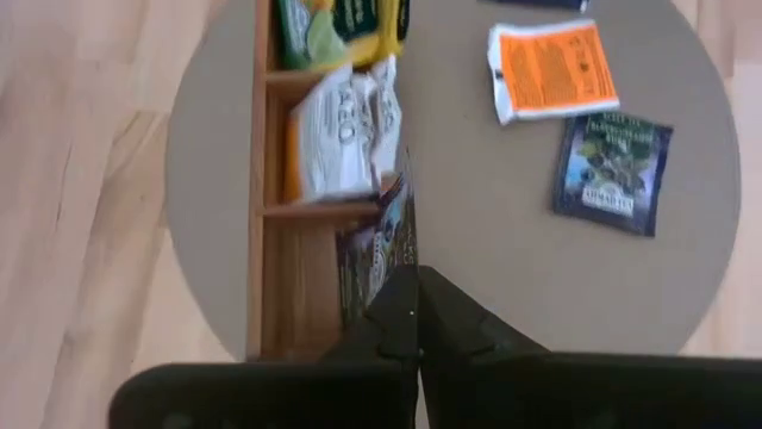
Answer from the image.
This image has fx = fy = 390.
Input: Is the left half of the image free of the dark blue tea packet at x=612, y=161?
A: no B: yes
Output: B
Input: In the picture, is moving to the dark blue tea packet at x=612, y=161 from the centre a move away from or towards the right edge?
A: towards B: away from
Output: A
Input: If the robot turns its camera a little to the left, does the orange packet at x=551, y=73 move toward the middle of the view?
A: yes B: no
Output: B
